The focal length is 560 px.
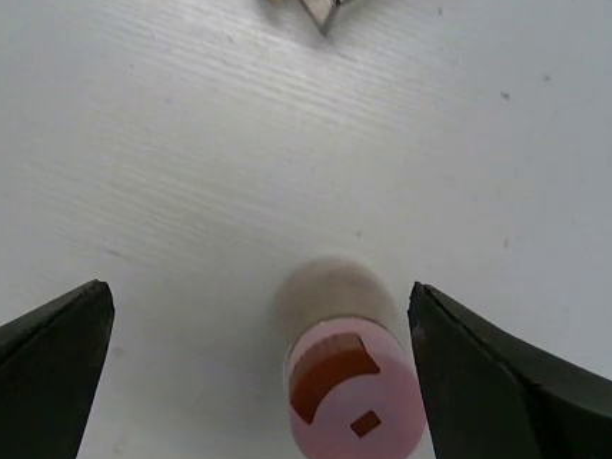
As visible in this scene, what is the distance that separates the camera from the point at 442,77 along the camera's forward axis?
27.7 centimetres

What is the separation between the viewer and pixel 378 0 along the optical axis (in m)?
0.270

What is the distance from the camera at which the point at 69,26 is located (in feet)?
0.870

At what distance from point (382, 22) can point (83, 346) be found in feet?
0.698

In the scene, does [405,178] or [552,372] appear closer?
[552,372]

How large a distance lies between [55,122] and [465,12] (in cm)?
20.8

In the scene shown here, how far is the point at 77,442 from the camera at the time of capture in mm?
121

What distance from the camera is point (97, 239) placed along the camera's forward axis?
11.08 inches

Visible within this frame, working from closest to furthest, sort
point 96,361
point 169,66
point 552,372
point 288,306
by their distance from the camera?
point 552,372 → point 96,361 → point 169,66 → point 288,306

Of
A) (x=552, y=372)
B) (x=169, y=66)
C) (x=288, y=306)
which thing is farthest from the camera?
(x=288, y=306)

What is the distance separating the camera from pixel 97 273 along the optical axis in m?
0.284

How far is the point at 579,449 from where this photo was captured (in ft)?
0.219

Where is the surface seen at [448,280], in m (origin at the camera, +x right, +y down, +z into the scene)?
(0.073, 0.027, 0.293)

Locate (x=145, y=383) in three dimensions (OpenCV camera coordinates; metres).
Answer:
(-0.086, 0.082, 0.294)

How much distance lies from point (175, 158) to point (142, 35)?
0.200 ft

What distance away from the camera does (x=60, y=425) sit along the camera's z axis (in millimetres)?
114

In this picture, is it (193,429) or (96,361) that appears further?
(193,429)

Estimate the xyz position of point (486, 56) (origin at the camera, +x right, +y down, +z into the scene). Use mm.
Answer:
(88, -85, 277)

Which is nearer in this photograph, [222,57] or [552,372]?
[552,372]

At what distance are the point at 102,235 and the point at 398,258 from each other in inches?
5.97

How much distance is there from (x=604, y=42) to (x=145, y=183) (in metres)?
0.237

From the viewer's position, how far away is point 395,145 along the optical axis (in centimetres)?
28.1

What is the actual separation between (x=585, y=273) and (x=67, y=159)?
0.272 metres
